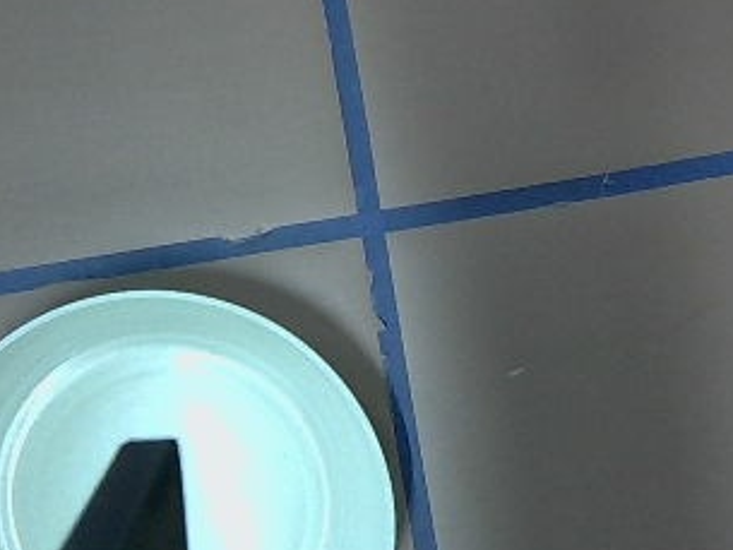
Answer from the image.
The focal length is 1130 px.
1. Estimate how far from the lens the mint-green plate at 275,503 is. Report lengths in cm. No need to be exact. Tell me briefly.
The camera is separated from the mint-green plate at 275,503 by 49cm.
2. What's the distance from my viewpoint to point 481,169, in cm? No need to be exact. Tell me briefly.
The z-distance from the camera to point 481,169 is 47cm.
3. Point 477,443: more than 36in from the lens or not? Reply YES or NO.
NO
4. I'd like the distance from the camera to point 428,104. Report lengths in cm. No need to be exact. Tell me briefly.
Point 428,104 has a depth from the camera of 46cm.
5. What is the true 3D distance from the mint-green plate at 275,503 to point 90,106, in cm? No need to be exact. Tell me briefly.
From the mint-green plate at 275,503 to point 90,106 it is 19cm.
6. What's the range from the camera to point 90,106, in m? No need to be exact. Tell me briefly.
Relative to the camera, point 90,106 sits at a depth of 0.47m.
